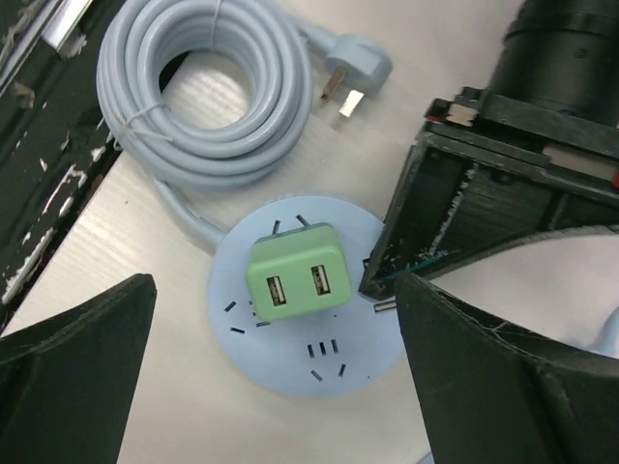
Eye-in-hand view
point <170, 197> or point <478, 378> in front = point <478, 378>
point <107, 85> or point <202, 123> in front = point <107, 85>
point <35, 71> or point <415, 290> in front = point <415, 290>
distance camera to point <278, 115> (centimeters) = 21.7
real distance point <35, 71> to point <170, 197> (centimeters) = 9.8
